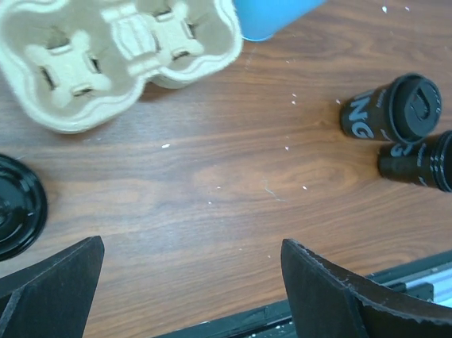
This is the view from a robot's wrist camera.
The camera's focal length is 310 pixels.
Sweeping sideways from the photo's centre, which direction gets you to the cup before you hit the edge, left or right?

Right.

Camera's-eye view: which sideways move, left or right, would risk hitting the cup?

Right.

